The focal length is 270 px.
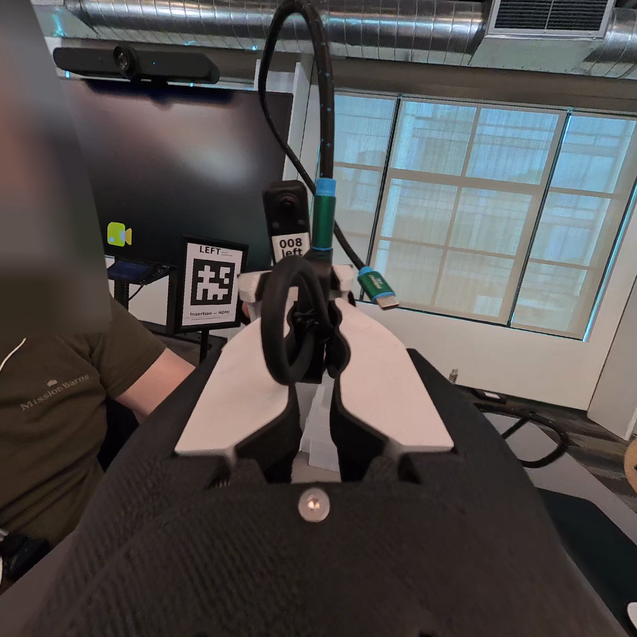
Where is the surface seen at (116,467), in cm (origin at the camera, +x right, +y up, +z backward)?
(-4.5, -3.4, -6.0)

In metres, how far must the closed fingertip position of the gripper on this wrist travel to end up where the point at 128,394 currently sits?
0.403

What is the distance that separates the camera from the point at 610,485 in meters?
1.669

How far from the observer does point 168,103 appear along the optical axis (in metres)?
1.428

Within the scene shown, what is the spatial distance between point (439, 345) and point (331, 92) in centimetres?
308.0

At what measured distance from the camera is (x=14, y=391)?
0.291m

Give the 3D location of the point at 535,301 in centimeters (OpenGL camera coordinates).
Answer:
(222.3, 17.5, -273.6)

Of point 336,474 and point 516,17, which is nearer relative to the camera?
point 336,474

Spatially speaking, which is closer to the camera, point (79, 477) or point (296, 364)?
point (296, 364)

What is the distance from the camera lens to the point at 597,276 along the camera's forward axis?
2622 millimetres

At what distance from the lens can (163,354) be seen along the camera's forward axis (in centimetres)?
43.3

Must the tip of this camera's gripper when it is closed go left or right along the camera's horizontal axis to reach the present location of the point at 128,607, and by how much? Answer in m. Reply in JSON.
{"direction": "left", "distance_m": 0.027}

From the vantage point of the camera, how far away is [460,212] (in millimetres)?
2720

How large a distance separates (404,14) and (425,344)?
2.655 metres

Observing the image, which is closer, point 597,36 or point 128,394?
point 128,394

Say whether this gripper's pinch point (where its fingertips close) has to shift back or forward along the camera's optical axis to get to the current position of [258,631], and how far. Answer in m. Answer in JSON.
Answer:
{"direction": "back", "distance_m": 0.108}

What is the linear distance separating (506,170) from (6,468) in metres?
3.551

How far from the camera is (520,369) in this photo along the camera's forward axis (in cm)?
279.1

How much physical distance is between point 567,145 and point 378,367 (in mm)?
3720

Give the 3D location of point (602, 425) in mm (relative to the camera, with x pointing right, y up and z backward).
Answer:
(2716, -1025, -2551)

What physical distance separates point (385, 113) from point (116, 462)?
3418 mm

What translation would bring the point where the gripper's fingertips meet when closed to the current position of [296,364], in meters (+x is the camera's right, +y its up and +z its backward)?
(-0.007, -0.024, 0.048)

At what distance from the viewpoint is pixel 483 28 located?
178.1 centimetres

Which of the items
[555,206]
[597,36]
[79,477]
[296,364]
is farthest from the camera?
[555,206]

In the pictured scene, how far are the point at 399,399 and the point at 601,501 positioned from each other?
657 millimetres

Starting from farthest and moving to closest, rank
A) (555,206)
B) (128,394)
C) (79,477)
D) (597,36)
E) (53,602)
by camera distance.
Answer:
(555,206) → (597,36) → (128,394) → (79,477) → (53,602)

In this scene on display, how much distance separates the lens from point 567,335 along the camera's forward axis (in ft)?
8.966
